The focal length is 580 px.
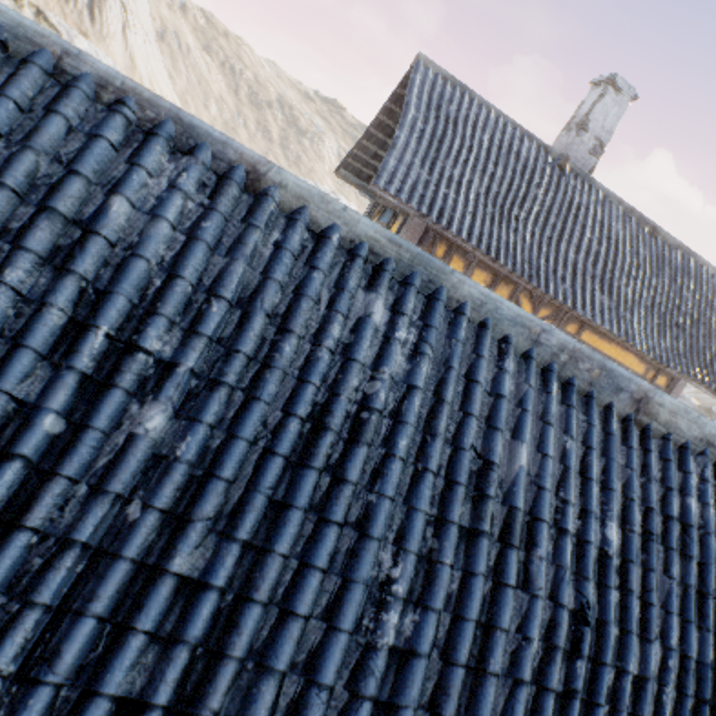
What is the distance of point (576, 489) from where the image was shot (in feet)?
11.5

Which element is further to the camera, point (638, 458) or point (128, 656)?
point (638, 458)

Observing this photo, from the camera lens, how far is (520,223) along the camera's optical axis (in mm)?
12196

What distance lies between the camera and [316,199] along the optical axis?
3088 millimetres

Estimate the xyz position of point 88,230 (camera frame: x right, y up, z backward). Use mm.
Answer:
(-1161, 567, -2595)

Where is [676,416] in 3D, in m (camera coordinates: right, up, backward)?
(2.25, -0.40, -3.98)

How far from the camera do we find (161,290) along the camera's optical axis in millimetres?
2685

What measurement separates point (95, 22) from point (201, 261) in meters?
66.1

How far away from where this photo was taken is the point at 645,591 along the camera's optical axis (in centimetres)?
350

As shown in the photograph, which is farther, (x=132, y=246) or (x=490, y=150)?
(x=490, y=150)

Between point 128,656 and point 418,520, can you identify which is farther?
point 418,520

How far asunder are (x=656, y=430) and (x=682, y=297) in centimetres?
1212

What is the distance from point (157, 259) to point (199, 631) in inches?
62.1

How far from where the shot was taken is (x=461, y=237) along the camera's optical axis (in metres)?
11.1

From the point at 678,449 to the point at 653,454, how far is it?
1.12 feet

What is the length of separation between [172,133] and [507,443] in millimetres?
2424

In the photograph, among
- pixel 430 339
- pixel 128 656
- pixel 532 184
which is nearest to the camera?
pixel 128 656

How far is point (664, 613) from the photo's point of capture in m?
3.53

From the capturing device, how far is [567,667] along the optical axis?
3.15m

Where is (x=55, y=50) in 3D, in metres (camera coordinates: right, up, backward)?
(-1.37, 1.42, -2.67)

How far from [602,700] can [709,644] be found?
3.23 ft

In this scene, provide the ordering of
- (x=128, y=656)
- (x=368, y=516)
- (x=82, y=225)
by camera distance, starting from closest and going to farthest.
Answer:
(x=128, y=656), (x=82, y=225), (x=368, y=516)

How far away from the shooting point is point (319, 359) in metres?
2.90
